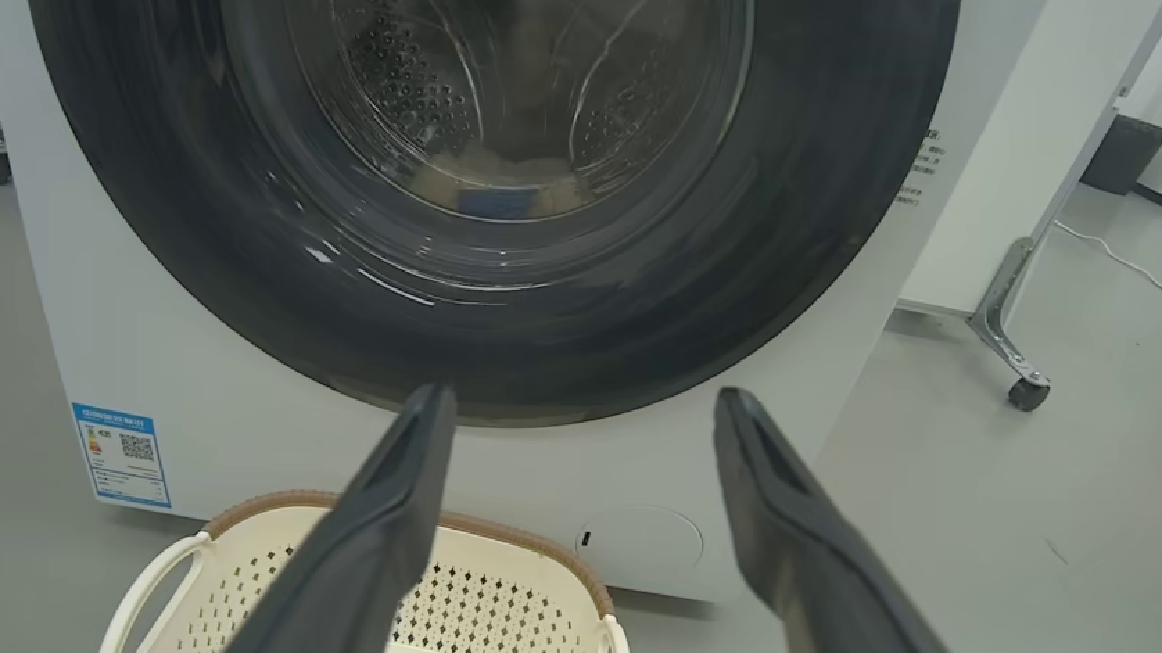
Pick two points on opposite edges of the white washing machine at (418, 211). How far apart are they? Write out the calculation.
True size ~ 57.6 cm
Edge pixels: (21, 211), (935, 211)
Size in pixels = 935 - 21 = 914 px
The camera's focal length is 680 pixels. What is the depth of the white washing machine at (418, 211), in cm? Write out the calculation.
Distance from the camera = focal length * true size / size in pixels = 680 * 57.6 / 914 = 42.9 cm
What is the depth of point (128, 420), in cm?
52.0
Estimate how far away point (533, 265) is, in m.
0.46
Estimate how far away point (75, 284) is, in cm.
45.6
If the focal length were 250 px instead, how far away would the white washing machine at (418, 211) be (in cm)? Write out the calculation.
Distance from the camera = focal length * true size / size in pixels = 250 * 57.6 / 914 = 15.8 cm
